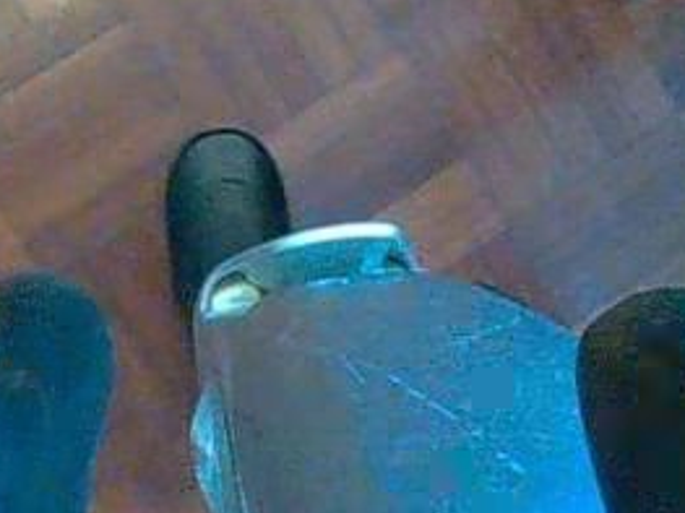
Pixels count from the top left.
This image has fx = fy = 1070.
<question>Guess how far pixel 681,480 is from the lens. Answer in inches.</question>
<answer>Approx. 3.3 inches</answer>
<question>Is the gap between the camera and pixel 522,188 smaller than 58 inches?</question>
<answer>Yes</answer>
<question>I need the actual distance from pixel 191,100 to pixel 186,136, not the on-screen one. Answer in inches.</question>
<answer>Approx. 0.9 inches</answer>
